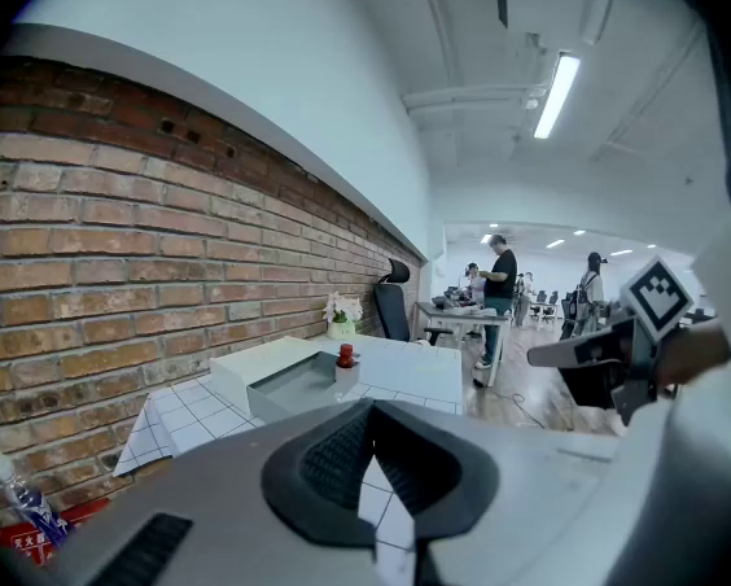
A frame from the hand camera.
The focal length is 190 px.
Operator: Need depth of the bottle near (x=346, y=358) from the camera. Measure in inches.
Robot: 17.3 inches
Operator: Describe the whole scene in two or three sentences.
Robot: A gripper with dark jaws points towards a table by a wall, where an open box, a small red-topped item and some flowers sit. Behind it is a bright, open office-like room with desks, chairs and several people. Long lights hang from the white ceiling.
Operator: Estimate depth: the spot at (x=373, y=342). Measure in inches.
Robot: 32.3 inches
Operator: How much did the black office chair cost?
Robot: The photo can't tell us that.
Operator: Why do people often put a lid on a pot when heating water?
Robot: A lid traps heat, so the water boils sooner.
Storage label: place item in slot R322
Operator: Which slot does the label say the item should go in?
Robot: R322
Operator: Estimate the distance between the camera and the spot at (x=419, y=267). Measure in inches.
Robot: 119.6 inches
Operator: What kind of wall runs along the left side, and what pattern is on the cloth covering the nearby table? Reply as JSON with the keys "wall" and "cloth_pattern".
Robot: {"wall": "brick", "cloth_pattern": "grid"}
